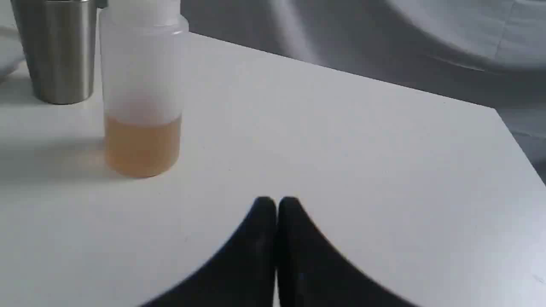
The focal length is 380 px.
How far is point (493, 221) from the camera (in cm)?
44.7
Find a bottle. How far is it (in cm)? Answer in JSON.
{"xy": [142, 92], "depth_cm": 31.9}
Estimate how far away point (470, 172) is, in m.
0.523
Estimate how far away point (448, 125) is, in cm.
62.7
